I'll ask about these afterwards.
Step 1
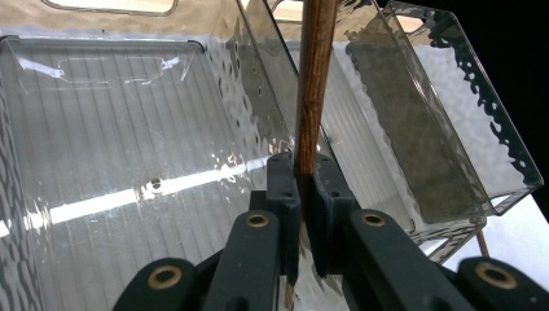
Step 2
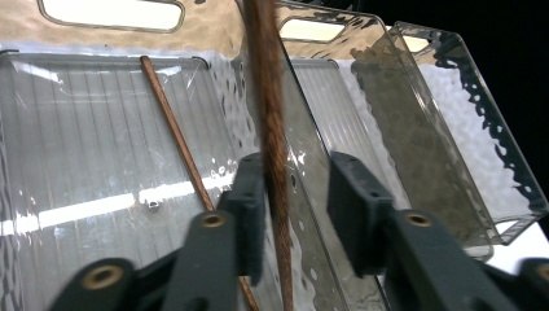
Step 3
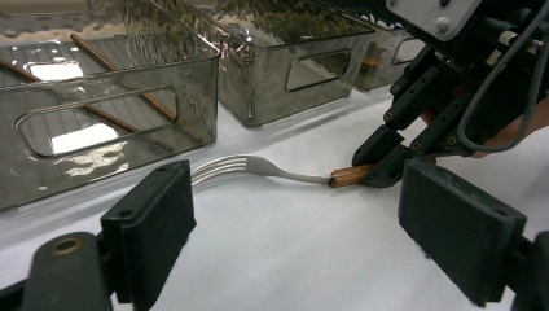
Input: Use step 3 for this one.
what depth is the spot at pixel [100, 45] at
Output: 344 millimetres
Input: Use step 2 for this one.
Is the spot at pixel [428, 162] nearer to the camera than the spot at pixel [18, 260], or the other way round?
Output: The spot at pixel [18, 260]
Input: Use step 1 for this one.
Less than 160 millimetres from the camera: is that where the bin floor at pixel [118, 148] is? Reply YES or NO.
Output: NO
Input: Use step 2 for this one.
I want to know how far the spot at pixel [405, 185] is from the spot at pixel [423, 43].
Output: 215 millimetres
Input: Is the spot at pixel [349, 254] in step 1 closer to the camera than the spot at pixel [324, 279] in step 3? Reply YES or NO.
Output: YES
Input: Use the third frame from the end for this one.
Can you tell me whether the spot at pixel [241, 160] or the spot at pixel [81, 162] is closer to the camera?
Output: The spot at pixel [81, 162]
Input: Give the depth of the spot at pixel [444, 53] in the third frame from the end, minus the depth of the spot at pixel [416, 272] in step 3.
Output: 247 millimetres
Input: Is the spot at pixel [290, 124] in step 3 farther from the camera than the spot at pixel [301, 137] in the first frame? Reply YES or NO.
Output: YES
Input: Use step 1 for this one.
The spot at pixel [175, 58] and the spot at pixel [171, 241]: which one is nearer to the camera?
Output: The spot at pixel [171, 241]
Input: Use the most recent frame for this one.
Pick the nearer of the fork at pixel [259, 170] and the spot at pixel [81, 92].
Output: The spot at pixel [81, 92]
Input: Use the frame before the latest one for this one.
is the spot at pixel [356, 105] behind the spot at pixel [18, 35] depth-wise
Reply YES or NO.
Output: YES
